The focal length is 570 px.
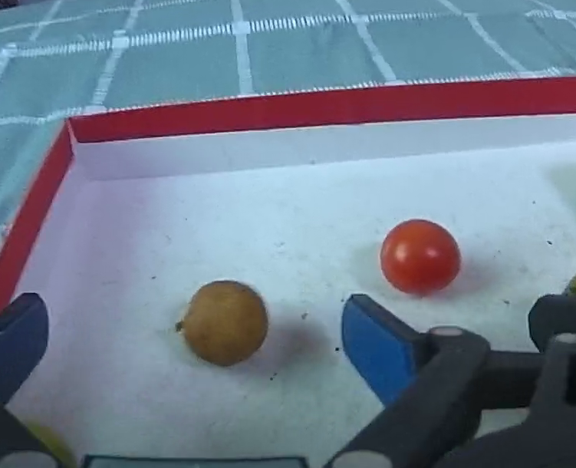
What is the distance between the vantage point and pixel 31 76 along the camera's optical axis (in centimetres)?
35.9

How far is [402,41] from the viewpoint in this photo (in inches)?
14.84

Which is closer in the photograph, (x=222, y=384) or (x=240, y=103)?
(x=222, y=384)

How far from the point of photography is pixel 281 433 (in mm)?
159

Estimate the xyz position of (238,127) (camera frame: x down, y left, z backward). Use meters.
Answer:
(-0.047, 0.021, -0.249)

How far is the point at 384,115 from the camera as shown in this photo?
0.827ft

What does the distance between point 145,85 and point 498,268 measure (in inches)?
9.36

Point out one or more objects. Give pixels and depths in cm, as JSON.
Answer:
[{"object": "red-rimmed white tray", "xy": [28, 215], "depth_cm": 19.4}, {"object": "red tomato", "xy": [421, 256], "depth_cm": 18.6}, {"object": "tan round fruit", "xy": [225, 323], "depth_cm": 16.5}]

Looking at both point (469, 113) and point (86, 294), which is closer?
point (86, 294)

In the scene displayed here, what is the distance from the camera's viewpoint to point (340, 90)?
0.25 metres

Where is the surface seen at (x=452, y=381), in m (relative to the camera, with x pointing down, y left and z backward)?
(0.024, -0.026, -0.086)

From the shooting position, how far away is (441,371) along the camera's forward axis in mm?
91

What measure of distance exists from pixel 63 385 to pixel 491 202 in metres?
0.18

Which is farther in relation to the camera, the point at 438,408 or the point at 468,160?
the point at 468,160

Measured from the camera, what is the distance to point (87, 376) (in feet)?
0.57

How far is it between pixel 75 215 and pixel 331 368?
129 mm

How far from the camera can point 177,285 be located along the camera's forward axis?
20.4 cm

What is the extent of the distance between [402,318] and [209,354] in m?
0.07
